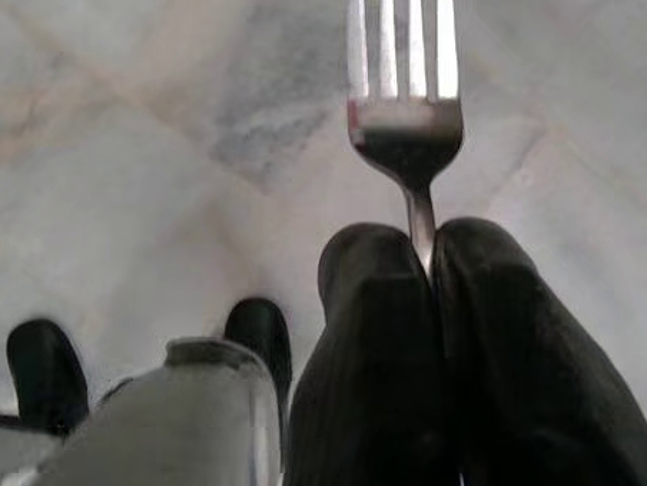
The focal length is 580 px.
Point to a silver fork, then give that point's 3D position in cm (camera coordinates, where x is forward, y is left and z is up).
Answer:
(407,135), at (10.6, -1.6, 2.0)

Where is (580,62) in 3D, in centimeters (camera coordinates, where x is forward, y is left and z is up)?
(61.4, -28.5, 20.1)

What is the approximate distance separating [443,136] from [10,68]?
2.239ft

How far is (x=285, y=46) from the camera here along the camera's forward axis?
0.627 metres

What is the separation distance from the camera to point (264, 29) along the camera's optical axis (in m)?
0.627

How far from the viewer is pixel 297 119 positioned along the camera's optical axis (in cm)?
63.0

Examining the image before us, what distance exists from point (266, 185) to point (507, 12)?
0.331 meters

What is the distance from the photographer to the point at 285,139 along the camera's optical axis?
2.073 ft

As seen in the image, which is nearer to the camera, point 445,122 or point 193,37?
point 445,122

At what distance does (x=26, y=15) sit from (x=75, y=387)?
1.399ft

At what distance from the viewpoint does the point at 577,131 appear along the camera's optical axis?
2.026 ft

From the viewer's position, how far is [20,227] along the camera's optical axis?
25.65 inches

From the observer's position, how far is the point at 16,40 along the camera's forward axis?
2.107ft

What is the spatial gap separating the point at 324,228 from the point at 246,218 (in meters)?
0.087

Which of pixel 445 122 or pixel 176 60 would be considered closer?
pixel 445 122

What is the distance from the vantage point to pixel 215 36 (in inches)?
24.81

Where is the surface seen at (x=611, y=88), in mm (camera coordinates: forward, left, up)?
(614, -320, 172)
